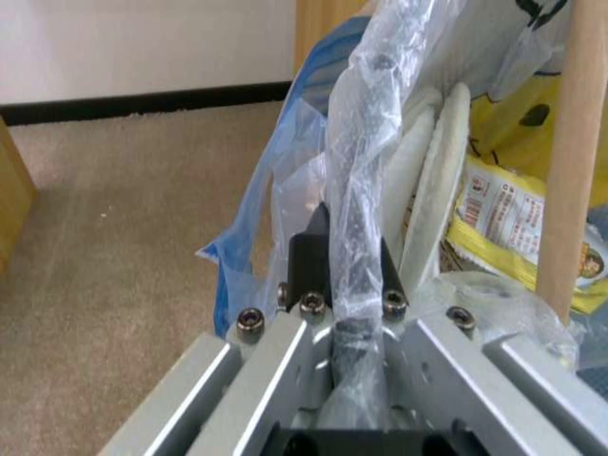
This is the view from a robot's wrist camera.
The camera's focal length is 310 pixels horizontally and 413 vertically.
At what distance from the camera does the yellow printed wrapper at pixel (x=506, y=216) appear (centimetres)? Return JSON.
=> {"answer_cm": 18.4}
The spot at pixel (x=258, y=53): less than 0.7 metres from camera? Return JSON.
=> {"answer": false}
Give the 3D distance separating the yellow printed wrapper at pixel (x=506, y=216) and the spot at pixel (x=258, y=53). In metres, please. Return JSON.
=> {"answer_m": 0.869}
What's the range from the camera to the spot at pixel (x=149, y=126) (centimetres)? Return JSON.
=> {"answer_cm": 89.0}
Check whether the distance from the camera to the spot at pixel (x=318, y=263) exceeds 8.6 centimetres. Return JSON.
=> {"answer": true}
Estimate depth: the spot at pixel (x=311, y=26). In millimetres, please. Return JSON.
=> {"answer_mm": 602}
